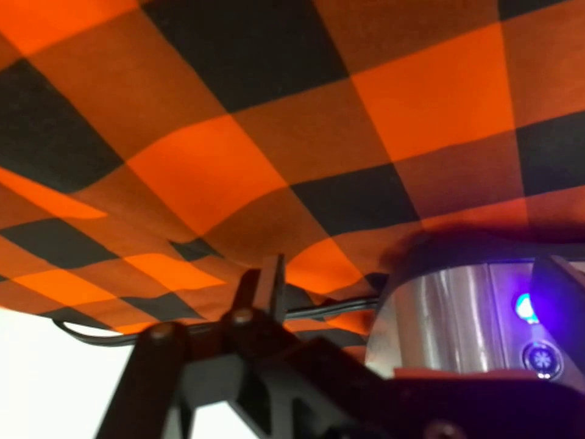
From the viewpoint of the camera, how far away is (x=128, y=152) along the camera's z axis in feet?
0.500

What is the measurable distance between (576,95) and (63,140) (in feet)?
0.508

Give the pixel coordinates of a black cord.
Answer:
(334,308)

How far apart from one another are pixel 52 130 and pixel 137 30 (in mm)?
47

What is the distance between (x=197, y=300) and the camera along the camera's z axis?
27.2 centimetres

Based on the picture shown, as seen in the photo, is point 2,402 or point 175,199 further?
point 2,402

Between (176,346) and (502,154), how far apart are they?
11.3 cm

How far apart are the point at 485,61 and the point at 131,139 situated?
0.109 metres

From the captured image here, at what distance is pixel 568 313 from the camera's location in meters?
0.132

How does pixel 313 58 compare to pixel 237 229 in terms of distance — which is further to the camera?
pixel 237 229

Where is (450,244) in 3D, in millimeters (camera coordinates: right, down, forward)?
(65, 10, 180)

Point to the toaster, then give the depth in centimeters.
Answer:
(443, 317), 17.2 centimeters

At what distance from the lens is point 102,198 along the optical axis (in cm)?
16.4

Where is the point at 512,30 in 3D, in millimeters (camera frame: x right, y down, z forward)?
(55, -47, 108)

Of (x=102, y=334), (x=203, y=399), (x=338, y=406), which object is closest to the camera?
(x=338, y=406)

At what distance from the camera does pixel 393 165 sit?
0.151 metres

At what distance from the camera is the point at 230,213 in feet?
0.575

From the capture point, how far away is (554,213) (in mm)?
166

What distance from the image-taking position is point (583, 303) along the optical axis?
0.125 metres
